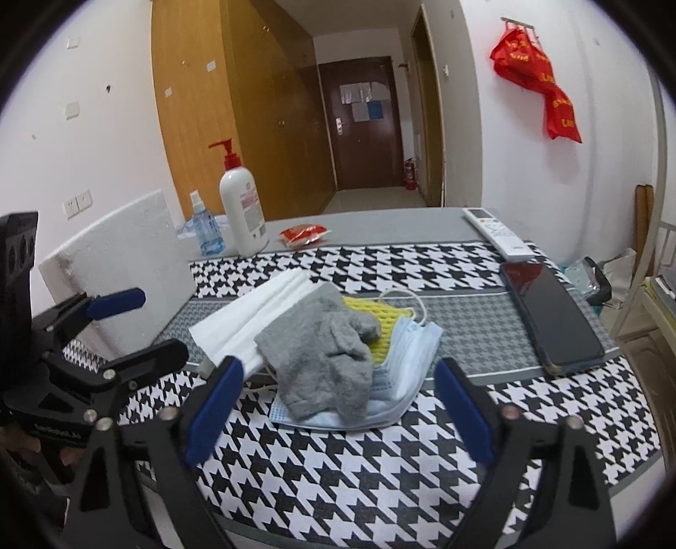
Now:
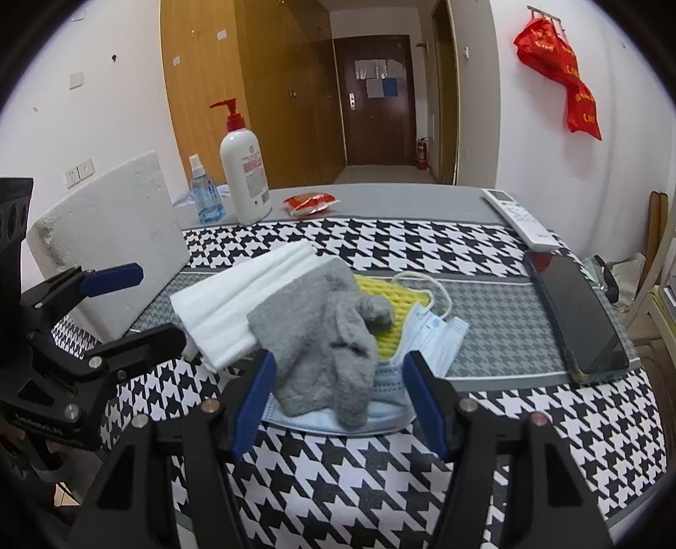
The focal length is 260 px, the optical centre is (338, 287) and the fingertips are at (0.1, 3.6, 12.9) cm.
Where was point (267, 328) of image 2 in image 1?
[270, 344]
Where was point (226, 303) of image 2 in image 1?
[239, 330]
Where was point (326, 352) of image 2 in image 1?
[324, 361]
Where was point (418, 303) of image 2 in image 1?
[402, 316]
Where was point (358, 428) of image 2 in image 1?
[356, 423]
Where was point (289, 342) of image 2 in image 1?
[287, 352]
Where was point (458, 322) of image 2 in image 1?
[434, 327]
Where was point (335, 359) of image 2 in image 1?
[334, 365]
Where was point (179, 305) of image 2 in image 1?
[199, 336]
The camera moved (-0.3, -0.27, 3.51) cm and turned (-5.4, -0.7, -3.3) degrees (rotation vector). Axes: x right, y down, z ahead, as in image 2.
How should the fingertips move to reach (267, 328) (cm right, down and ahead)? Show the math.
In image 1: (270, 344)
Lens distortion: too large to triangulate
Depth ≈ 13.5 cm
Right of the camera = (x - centre x) * depth / focal length = (267 - 338) * 13.5 / 260 = -3.7 cm
Down from the camera = (y - centre y) * depth / focal length = (328 - 287) * 13.5 / 260 = 2.1 cm
Offset = (right, down, depth) - fingertips = (-3.7, 2.1, 13.5) - (0.1, 3.6, 12.9) = (-3.8, -1.5, 0.6) cm
Between the fingers? maybe
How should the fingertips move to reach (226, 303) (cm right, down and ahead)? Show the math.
In image 1: (239, 330)
Lens distortion: small
Without the rotation = (239, 330) rotated by (5.4, 0.7, 3.3) degrees = (242, 299)
Shift in x = 242 - 226 = 16 px
Pixels from centre = 242 - 338 = -96 px
Depth = (focal length * move right - pixels from centre * move ahead) / shift = (260 * (-0.3) - (-96) * 3.51) / 16 = (-78 - (-336.96)) / 16 = 258.96 / 16 = 16.2 cm
Right of the camera ≈ -7.5 cm
Down from the camera ≈ 1.0 cm
Offset = (right, down, depth) - fingertips = (-7.5, 1.0, 16.2) - (0.1, 3.6, 12.9) = (-7.6, -2.6, 3.3) cm
Between the fingers? no
